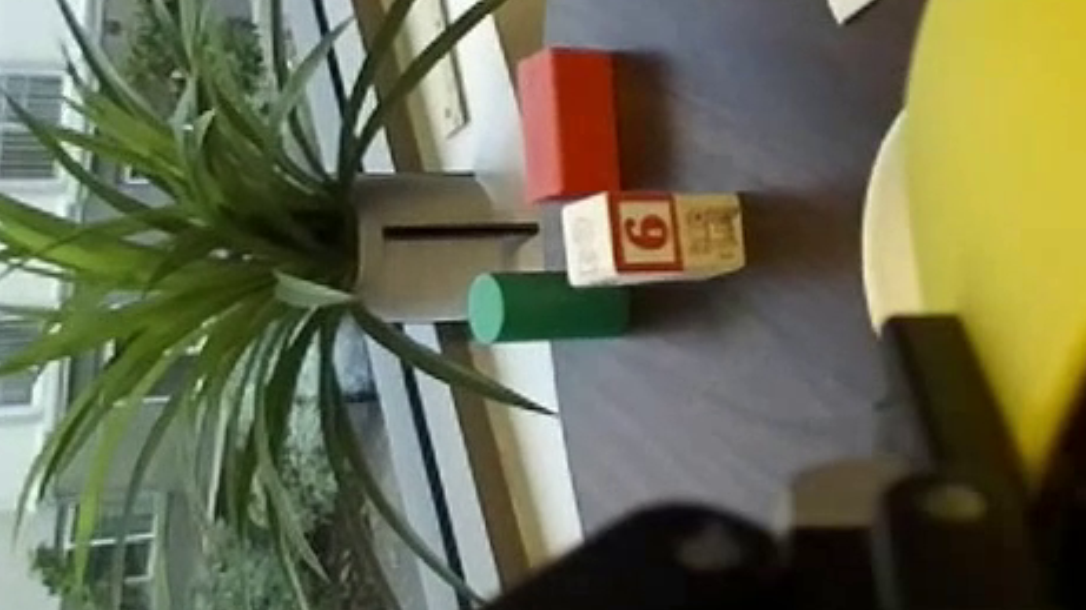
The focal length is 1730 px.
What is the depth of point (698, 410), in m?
0.67
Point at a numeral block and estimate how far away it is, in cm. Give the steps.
Pixel: (639, 239)
Endpoints: (563, 242), (739, 229)
Span in pixels = sqrt((739 - 563)**2 + (242 - 229)**2) = 176 px
Actual span ~ 6.6 cm
Distance = focal length * actual span / span in pixels = 1730 * 6.6 / 176 = 64.9 cm
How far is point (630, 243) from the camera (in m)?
0.61
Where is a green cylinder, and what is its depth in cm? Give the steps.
Pixel: (524, 302)
Endpoints: (469, 309), (627, 303)
Span in pixels = sqrt((627 - 469)**2 + (309 - 303)**2) = 158 px
Actual span ~ 6.3 cm
Distance = focal length * actual span / span in pixels = 1730 * 6.3 / 158 = 69.0 cm
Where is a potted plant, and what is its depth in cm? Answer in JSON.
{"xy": [232, 255], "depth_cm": 102.3}
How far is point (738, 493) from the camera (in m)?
0.65
